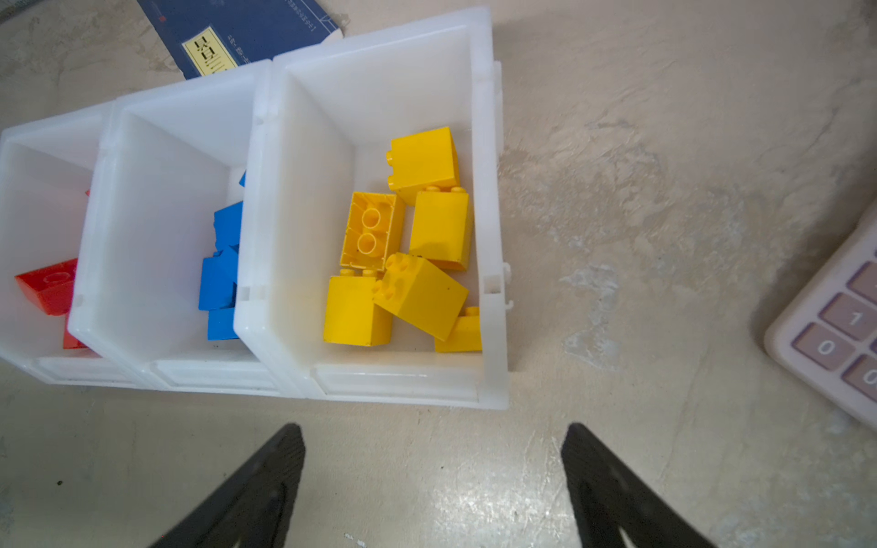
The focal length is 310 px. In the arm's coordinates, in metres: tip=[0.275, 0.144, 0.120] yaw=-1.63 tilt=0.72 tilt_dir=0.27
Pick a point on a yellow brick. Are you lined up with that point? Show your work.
Yellow brick: pixel (443, 210)
Going straight down, the gripper lands at: (467, 400)
Error right in the image ≈ -0.012 m
Error up in the image ≈ 0.099 m
Image right, in the arm's axes = (cos(yaw), sin(yaw)) = (cos(-1.63), sin(-1.63)) = (-0.059, -0.998)
Image up, in the arm's axes = (-sin(yaw), cos(yaw)) = (0.998, -0.059)
Move = error right * image right + error up * image up = -0.012 * (-0.059, -0.998) + 0.099 * (0.998, -0.059) = (0.100, 0.006) m
Goal = tip + move = (0.275, 0.144) + (0.100, 0.006) = (0.375, 0.150) m
Length of the move = sqrt(0.100^2 + 0.006^2) = 0.100 m
Lined up (within 0.02 m)? 0.100 >= 0.02, so no
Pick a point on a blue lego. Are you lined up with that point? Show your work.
Blue lego: pixel (220, 320)
Going straight down, the gripper lands at: (467, 400)
Error right in the image ≈ -0.169 m
Error up in the image ≈ 0.041 m
Image right, in the arm's axes = (cos(yaw), sin(yaw)) = (cos(-1.63), sin(-1.63)) = (-0.059, -0.998)
Image up, in the arm's axes = (-sin(yaw), cos(yaw)) = (0.998, -0.059)
Move = error right * image right + error up * image up = -0.169 * (-0.059, -0.998) + 0.041 * (0.998, -0.059) = (0.051, 0.166) m
Goal = tip + move = (0.275, 0.144) + (0.051, 0.166) = (0.326, 0.310) m
Length of the move = sqrt(0.051^2 + 0.166^2) = 0.174 m
Lined up (within 0.02 m)? 0.174 >= 0.02, so no
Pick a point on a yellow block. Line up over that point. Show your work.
Yellow block: pixel (418, 293)
Going straight down, the gripper lands at: (467, 400)
Error right in the image ≈ -0.024 m
Error up in the image ≈ 0.053 m
Image right, in the arm's axes = (cos(yaw), sin(yaw)) = (cos(-1.63), sin(-1.63)) = (-0.059, -0.998)
Image up, in the arm's axes = (-sin(yaw), cos(yaw)) = (0.998, -0.059)
Move = error right * image right + error up * image up = -0.024 * (-0.059, -0.998) + 0.053 * (0.998, -0.059) = (0.054, 0.021) m
Goal = tip + move = (0.275, 0.144) + (0.054, 0.021) = (0.329, 0.165) m
Length of the move = sqrt(0.054^2 + 0.021^2) = 0.058 m
Already lined up (within 0.02 m)? 0.058 >= 0.02, so no
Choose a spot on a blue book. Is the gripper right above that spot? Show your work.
Blue book: pixel (214, 35)
Going straight down, the gripper lands at: (467, 400)
Error right in the image ≈ -0.228 m
Error up in the image ≈ 0.286 m
Image right, in the arm's axes = (cos(yaw), sin(yaw)) = (cos(-1.63), sin(-1.63)) = (-0.059, -0.998)
Image up, in the arm's axes = (-sin(yaw), cos(yaw)) = (0.998, -0.059)
Move = error right * image right + error up * image up = -0.228 * (-0.059, -0.998) + 0.286 * (0.998, -0.059) = (0.299, 0.211) m
Goal = tip + move = (0.275, 0.144) + (0.299, 0.211) = (0.574, 0.355) m
Length of the move = sqrt(0.299^2 + 0.211^2) = 0.366 m
Lined up (within 0.02 m)? 0.366 >= 0.02, so no
